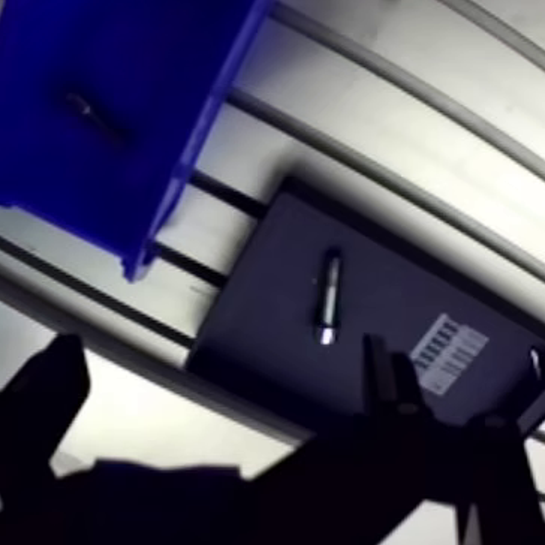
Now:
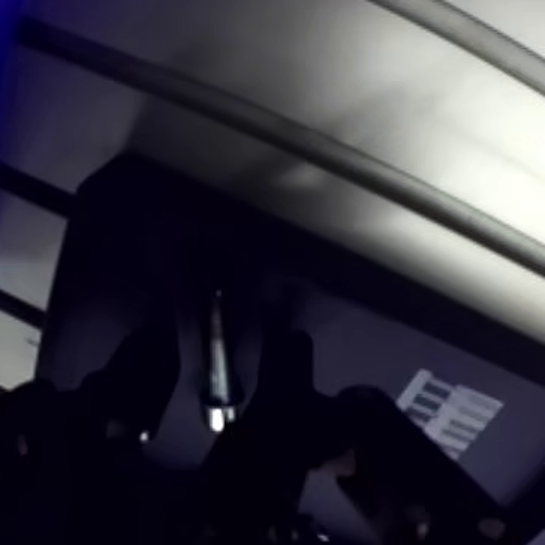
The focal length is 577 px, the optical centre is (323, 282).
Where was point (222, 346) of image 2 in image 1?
[334, 291]
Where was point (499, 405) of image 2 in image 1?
[486, 339]
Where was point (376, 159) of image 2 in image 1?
[426, 192]
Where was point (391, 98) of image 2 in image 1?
[440, 160]
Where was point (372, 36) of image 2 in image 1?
[433, 127]
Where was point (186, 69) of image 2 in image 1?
[330, 133]
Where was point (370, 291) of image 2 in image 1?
[422, 262]
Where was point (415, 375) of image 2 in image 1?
[438, 316]
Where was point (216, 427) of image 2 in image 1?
[325, 342]
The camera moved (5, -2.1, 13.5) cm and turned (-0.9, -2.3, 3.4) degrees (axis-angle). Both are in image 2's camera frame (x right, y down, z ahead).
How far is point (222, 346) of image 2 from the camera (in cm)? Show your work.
In image 1: (334, 291)
Lens distortion: small
Without the rotation = (334, 291) rotated by (0.9, 2.3, -3.4) degrees = (357, 281)
Parallax in x = 357 - 222 = 135 px
Pixels from centre = 357 - 323 = 34 px
Depth = (focal length * move right - pixels from centre * move ahead) / parallax = (577 * 5 - 34 * 13.5) / 135 = (2885 - 459) / 135 = 2426 / 135 = 18.0 cm
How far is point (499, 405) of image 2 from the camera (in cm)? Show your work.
In image 1: (486, 339)
Lens distortion: too large to triangulate
Depth ~ 19.5 cm
